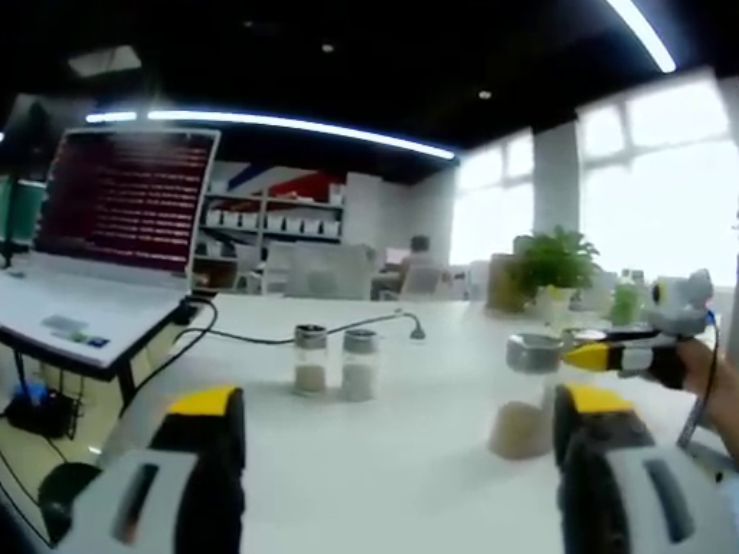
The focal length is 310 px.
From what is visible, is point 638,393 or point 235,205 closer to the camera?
point 638,393

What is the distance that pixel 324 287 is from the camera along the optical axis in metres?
1.733

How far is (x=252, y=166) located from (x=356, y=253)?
13.878 ft

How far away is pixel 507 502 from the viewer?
0.573ft

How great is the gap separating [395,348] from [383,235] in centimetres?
509.7

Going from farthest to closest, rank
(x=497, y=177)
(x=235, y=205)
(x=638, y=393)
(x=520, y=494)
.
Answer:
(x=235, y=205) → (x=497, y=177) → (x=638, y=393) → (x=520, y=494)

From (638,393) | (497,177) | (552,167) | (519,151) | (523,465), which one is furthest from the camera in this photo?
(497,177)

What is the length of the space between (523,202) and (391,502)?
3.601 metres

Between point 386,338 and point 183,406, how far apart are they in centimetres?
64.7

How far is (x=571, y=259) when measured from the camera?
3.016 ft

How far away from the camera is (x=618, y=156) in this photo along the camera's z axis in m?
1.835

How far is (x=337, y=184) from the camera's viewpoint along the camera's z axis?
527.4 cm

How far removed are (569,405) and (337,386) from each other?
37.7 centimetres

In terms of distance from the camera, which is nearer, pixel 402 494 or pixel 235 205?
pixel 402 494

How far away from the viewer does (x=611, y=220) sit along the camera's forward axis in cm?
199.1

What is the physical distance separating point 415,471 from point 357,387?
0.521ft

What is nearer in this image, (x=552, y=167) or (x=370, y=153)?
(x=552, y=167)

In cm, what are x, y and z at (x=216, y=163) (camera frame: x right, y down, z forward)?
(-285.9, -200.9, 473.3)

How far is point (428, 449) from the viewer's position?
0.882 feet

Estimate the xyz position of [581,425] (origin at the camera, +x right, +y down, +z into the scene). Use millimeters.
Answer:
(63, 48, 67)

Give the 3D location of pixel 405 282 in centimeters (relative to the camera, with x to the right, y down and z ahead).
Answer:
(35.3, 5.7, 295.1)

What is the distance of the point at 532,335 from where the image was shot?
0.866 feet

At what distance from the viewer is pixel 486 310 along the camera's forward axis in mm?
1236
